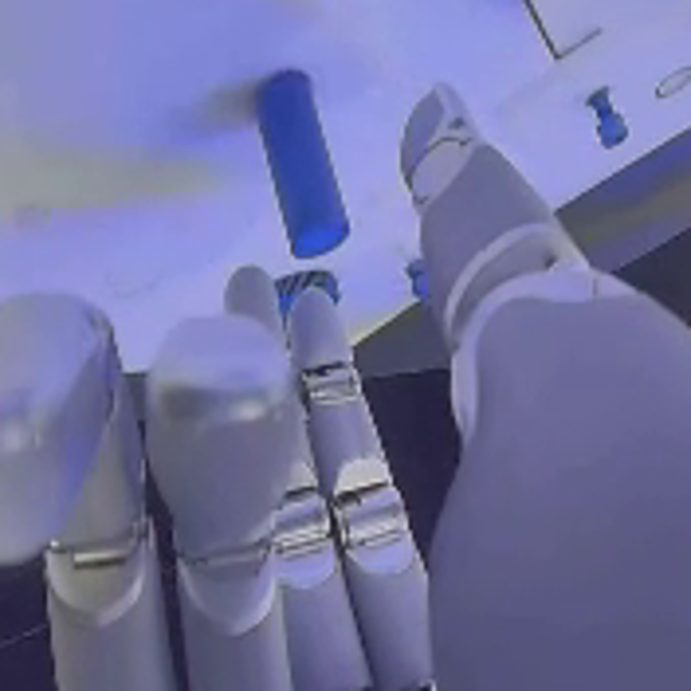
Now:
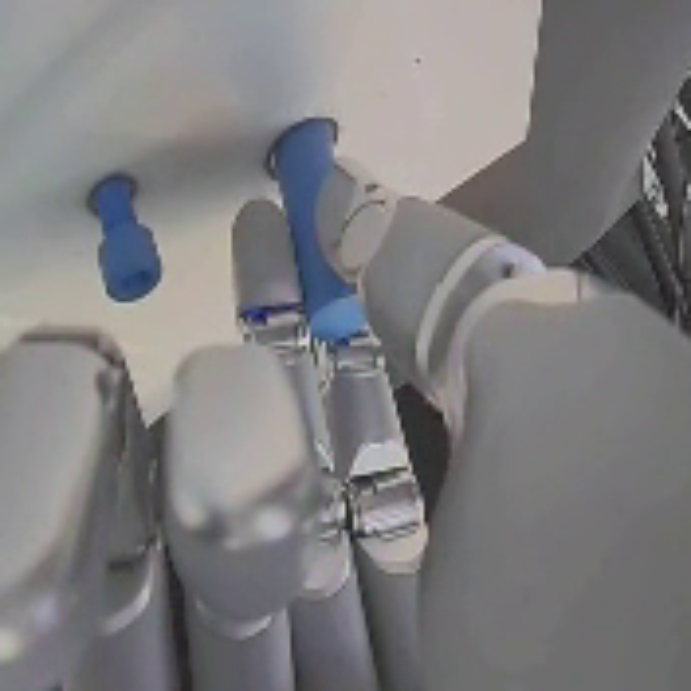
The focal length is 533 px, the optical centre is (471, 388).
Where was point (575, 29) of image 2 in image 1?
out of view
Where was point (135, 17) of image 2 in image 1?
[639, 20]
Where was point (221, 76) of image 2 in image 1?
[655, 44]
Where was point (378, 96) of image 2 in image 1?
out of view
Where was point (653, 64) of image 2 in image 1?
out of view
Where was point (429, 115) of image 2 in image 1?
out of view
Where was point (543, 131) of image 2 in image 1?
out of view
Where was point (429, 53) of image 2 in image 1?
out of view
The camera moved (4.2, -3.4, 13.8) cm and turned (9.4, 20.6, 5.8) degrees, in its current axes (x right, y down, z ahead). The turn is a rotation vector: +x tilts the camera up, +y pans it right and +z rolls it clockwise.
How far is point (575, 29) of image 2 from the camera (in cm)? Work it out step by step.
In image 1: out of view, so can't triangulate
Estimated depth ≈ 17.9 cm
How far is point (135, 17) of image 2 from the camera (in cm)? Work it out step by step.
In image 1: (639, 20)
Lens distortion: too large to triangulate
Estimated depth ≈ 7.4 cm
